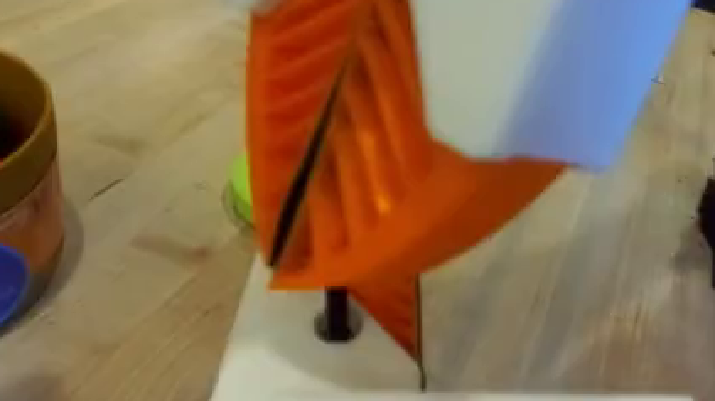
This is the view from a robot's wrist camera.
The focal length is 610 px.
* **viewer distance to the spot at (638,147):** 20.6 in
* **the spot at (427,320) depth estimate:** 13.9 in
* **the spot at (695,241) compared to the spot at (702,378), nearer:** the spot at (702,378)
* **the spot at (607,358) distance from viewpoint:** 13.6 in
* **the spot at (223,324) distance from lens:** 13.3 in
* **the spot at (675,391) z-depth:** 13.1 in
* **true distance the spot at (675,391) to the spot at (702,378):** 0.9 in
